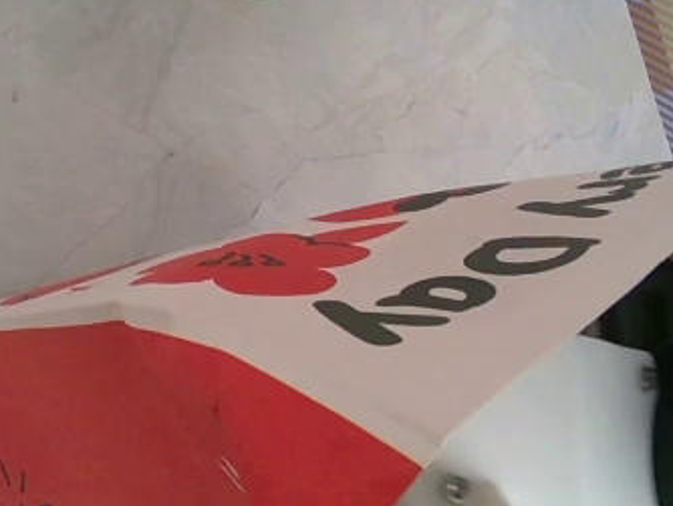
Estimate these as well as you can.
straight-line distance the bag located at (x=105, y=448) to the surface at (x=486, y=31) - 48.2 cm.
the surface at (x=373, y=172) depth - 45.8 cm.
the bag located at (x=105, y=448) depth estimate - 11.8 cm.
measured depth of the surface at (x=633, y=228) - 11.5 cm.
the surface at (x=605, y=123) z-depth - 64.3 cm.
the surface at (x=486, y=31) range from camera - 54.5 cm.
